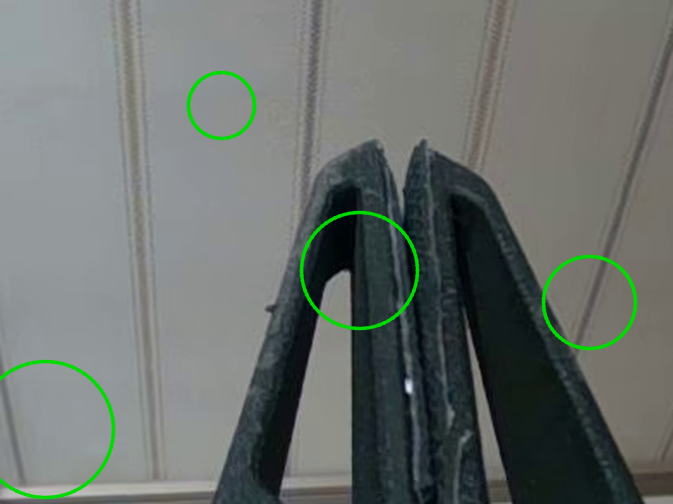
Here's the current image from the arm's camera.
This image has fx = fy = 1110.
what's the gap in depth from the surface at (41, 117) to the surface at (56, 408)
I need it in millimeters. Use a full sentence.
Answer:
The surface at (56, 408) sits deeper in the scene than the surface at (41, 117), by 238 millimetres.
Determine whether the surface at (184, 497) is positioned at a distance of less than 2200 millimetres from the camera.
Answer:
Yes
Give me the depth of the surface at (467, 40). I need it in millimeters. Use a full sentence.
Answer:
From where the picture was taken, the surface at (467, 40) is about 812 millimetres away.
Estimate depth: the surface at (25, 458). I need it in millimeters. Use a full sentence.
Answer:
Relative to the camera, the surface at (25, 458) sits at a depth of 1124 millimetres.
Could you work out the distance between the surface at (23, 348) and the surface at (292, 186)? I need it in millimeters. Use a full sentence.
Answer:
From the surface at (23, 348) to the surface at (292, 186) it is 308 millimetres.
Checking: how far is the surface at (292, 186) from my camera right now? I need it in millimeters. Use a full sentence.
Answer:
The distance between the lens and the surface at (292, 186) is 897 millimetres.
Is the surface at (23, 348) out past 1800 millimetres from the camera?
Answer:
No
